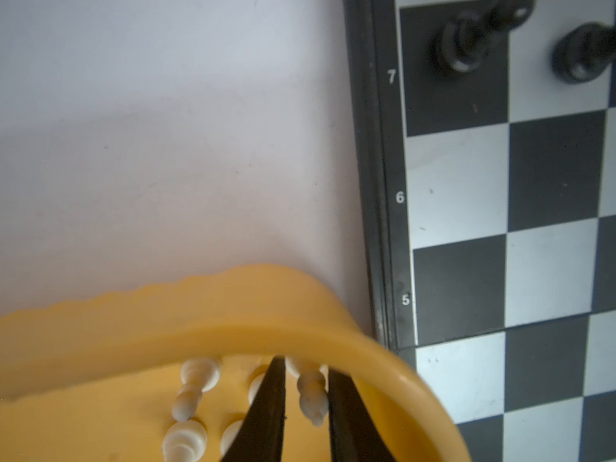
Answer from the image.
The spot at pixel (345,204) is how far from the camera? Answer: 10.6 cm
Guess how far the spot at pixel (597,186) is from the lens. Answer: 9.3 cm
Looking at this photo, what's the depth of the spot at pixel (241,15)? Answer: 9.0 cm
Is the camera more than 4 cm away from the spot at pixel (554,268)? (Y/N) Answer: Y
Calculate the distance from the spot at pixel (554,268) to the spot at pixel (241,15). Answer: 14.5 cm
What distance separates the spot at pixel (59,413) from the spot at pixel (461,380)? Answer: 16.7 cm
Work out how far the spot at pixel (59,413) is from the camera's viewpoint. Answer: 11.1 cm
Checking: how far is the spot at pixel (344,375) from my camera right now? Answer: 8.4 cm
